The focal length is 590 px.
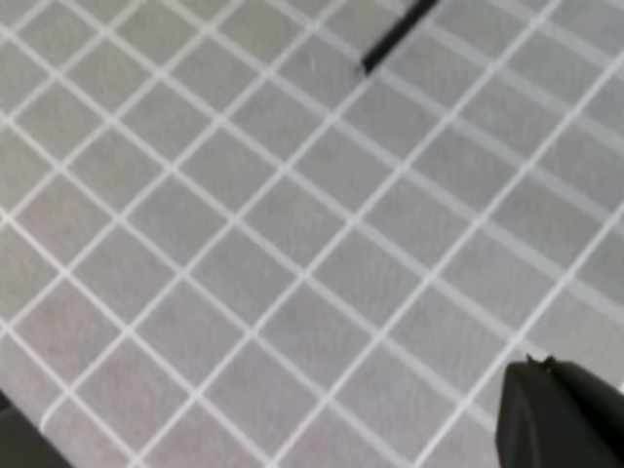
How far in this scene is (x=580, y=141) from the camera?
0.338 metres

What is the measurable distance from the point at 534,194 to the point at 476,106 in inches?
2.50

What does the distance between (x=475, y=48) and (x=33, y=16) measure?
290 millimetres

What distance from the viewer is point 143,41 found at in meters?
0.388

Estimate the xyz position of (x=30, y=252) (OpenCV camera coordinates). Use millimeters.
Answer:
(-153, 0, 337)

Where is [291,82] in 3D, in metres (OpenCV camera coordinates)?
(-0.007, -0.105, 0.369)

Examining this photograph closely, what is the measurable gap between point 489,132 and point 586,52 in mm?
81

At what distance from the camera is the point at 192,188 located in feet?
1.135

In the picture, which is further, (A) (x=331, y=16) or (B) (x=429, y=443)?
(A) (x=331, y=16)

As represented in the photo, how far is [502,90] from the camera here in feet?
1.161

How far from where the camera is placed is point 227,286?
32.4 cm

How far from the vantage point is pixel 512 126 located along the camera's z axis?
1.132 ft

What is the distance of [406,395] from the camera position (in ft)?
0.980

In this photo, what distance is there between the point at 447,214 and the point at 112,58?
0.766 ft

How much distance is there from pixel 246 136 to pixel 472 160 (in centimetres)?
13.3

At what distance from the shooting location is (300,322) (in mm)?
315

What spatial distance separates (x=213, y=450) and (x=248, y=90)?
212mm

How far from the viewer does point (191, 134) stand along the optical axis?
1.180ft

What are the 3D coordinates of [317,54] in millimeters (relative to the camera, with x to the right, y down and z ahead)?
(10, -124, 375)
